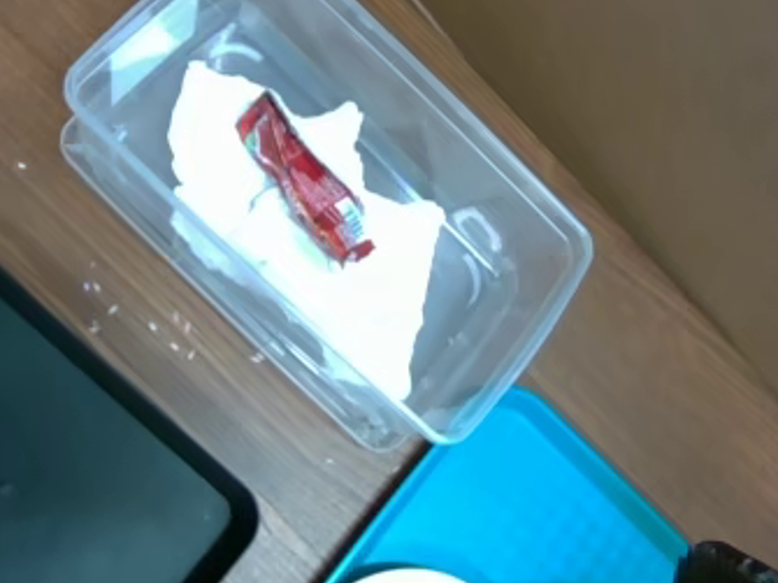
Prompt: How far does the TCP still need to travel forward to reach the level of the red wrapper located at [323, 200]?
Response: 17.2 in ahead.

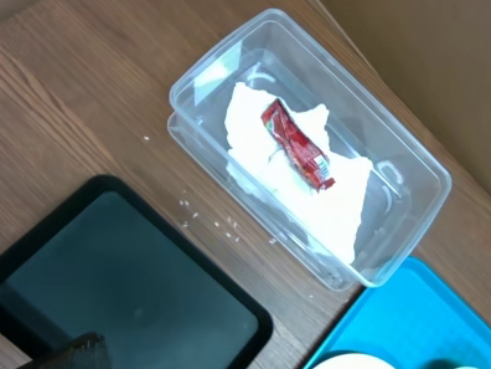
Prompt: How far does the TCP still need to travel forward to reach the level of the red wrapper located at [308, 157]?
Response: 17.2 in ahead.

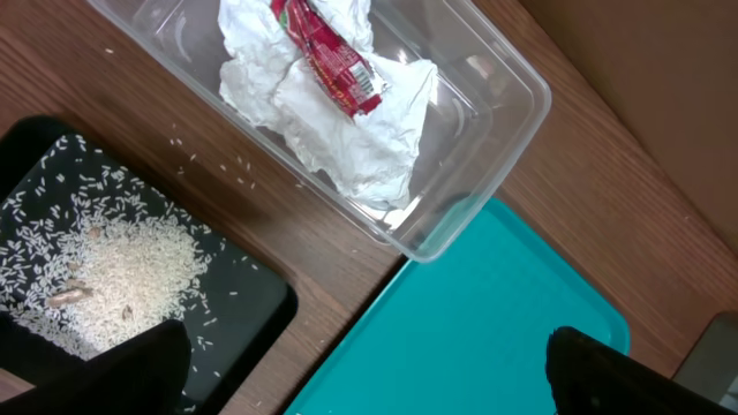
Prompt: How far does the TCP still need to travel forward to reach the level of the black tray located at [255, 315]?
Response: 8.6 in ahead.

